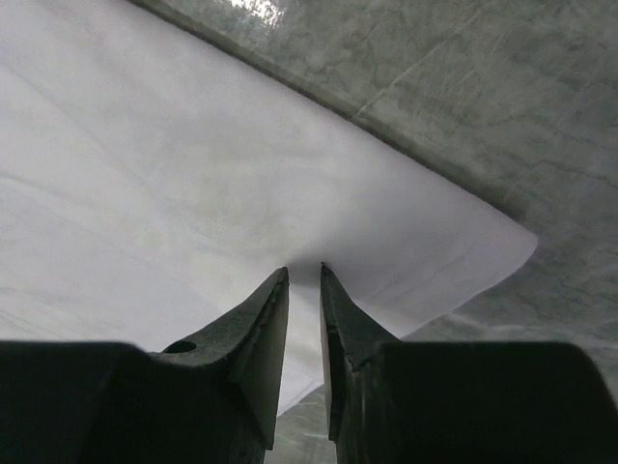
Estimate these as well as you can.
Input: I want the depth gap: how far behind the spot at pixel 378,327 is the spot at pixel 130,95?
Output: The gap is 3.7 cm.
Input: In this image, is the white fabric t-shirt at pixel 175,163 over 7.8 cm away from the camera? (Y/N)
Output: Y
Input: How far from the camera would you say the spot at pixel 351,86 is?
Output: I'd say 10.5 cm.
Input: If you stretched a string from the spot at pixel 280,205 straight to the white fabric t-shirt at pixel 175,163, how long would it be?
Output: Approximately 4.3 cm.
